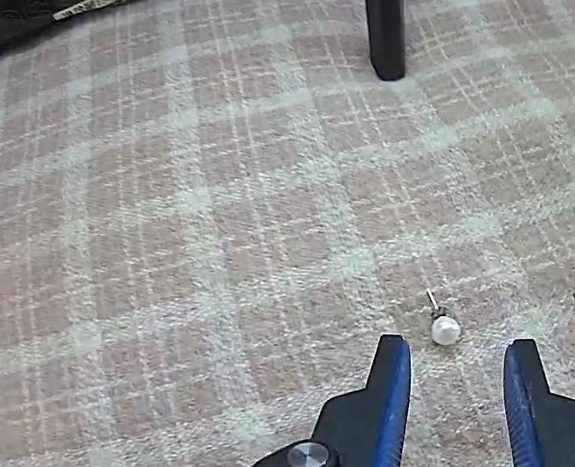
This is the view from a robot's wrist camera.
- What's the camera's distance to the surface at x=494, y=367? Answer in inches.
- 6.0 inches
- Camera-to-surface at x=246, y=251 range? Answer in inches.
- 7.1 inches
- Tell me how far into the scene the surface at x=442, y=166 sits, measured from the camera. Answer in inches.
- 7.4 inches
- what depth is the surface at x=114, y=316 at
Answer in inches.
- 6.8 inches
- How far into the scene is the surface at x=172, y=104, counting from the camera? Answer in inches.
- 8.5 inches
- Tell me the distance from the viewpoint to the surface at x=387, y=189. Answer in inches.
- 7.4 inches
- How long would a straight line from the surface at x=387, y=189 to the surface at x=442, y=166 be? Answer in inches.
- 0.9 inches
